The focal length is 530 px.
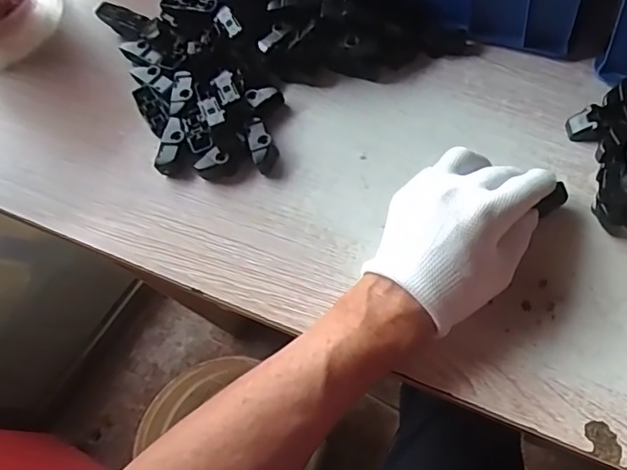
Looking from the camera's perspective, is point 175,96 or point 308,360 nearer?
point 308,360

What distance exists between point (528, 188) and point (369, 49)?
7.59 inches

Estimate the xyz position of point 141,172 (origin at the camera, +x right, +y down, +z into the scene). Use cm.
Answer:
(-13.1, -5.2, 47.0)

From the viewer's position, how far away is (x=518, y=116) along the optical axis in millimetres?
414

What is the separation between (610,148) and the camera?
0.359 meters

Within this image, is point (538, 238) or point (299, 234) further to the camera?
point (299, 234)

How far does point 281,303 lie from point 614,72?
326 millimetres

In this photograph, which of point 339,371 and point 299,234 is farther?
point 299,234

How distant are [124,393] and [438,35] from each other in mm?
1015

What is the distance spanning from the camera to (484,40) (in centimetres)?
44.3

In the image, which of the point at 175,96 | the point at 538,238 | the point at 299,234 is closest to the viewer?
the point at 538,238

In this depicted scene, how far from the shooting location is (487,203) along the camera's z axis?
312 mm

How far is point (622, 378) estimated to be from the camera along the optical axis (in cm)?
31.4

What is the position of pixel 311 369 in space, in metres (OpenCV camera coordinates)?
(0.002, 0.080, 0.325)

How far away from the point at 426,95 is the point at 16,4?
1.212 ft

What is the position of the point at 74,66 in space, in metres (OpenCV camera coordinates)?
(-0.211, -0.157, 0.552)

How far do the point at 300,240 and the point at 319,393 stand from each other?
0.426 ft

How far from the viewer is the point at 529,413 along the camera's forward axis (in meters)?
0.323

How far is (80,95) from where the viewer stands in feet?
1.780

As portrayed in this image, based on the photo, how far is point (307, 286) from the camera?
399 millimetres

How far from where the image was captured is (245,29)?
47.5cm

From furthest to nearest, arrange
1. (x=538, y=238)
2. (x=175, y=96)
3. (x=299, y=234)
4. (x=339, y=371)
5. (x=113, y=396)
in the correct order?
(x=113, y=396) → (x=175, y=96) → (x=299, y=234) → (x=538, y=238) → (x=339, y=371)

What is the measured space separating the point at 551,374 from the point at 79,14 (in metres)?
0.524
